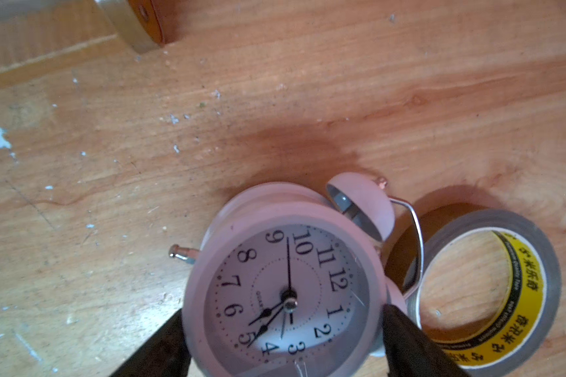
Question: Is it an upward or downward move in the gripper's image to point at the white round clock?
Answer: up

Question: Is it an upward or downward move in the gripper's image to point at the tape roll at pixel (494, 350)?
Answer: down

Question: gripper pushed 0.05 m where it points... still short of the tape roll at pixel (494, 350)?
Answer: No.

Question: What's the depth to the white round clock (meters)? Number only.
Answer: 0.090

